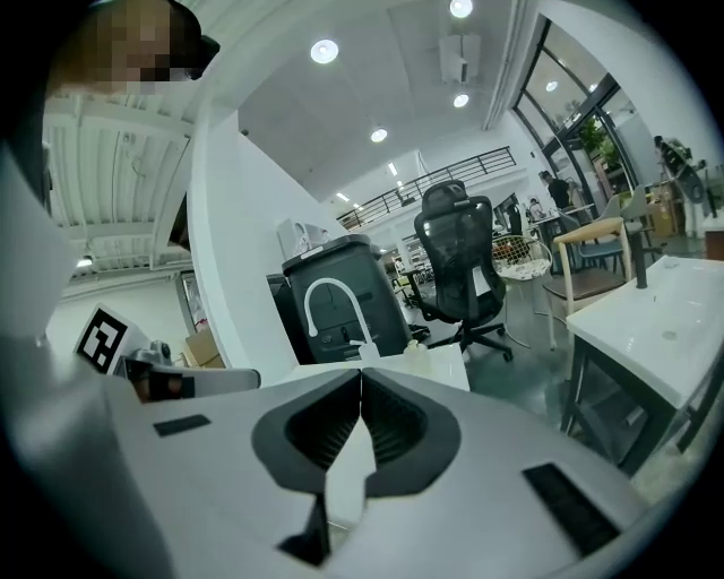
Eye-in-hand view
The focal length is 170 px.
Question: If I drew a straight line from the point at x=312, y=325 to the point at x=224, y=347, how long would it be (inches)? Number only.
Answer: 20.3

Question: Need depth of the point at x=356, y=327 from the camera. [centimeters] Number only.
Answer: 86.9

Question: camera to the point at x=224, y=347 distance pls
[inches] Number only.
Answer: 26.1

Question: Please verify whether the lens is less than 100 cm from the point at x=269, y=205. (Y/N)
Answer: N.

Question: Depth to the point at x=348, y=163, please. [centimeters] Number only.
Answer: 507.1

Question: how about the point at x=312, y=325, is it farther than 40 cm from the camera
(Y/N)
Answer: Y.

